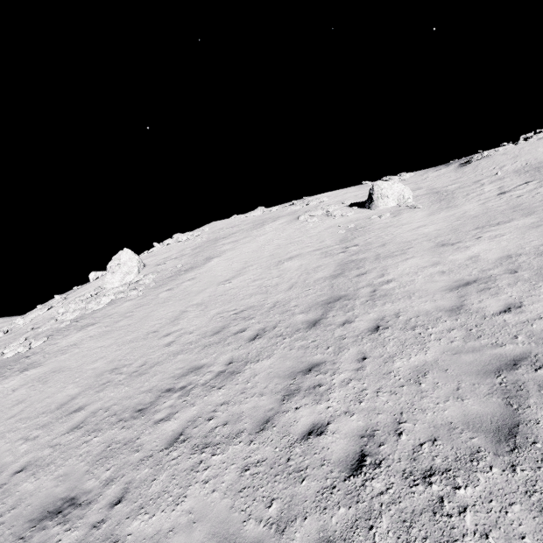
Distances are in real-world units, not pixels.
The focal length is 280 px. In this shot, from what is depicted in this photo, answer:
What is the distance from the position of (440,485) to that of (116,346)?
13573 mm

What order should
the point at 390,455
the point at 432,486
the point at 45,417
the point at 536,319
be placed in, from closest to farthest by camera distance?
the point at 432,486, the point at 390,455, the point at 536,319, the point at 45,417

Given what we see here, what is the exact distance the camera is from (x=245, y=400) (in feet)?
22.3

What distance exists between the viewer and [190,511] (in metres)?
4.57

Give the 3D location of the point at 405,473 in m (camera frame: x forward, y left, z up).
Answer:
(3.99, -1.93, -2.90)

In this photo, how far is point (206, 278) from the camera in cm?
1885

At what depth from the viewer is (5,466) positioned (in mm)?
7551

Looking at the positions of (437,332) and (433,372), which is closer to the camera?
(433,372)

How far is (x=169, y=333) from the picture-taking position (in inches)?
505

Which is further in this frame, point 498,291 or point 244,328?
point 244,328

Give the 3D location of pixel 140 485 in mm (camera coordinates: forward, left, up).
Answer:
(5418, 2552, -4169)

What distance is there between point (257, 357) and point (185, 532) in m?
4.58

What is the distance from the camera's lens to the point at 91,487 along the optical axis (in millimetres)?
5820

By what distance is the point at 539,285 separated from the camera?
7472 millimetres

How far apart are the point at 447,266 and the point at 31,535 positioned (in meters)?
13.3

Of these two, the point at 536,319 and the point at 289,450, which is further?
the point at 536,319

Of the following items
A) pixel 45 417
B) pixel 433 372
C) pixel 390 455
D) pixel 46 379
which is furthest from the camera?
pixel 46 379

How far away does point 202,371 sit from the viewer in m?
8.85

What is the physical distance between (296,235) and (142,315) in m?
12.4

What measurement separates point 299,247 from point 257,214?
53.2ft

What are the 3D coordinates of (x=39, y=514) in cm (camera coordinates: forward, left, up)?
(560, 467, -489)

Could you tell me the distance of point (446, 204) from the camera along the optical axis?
19.0 metres

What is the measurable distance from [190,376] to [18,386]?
9812mm
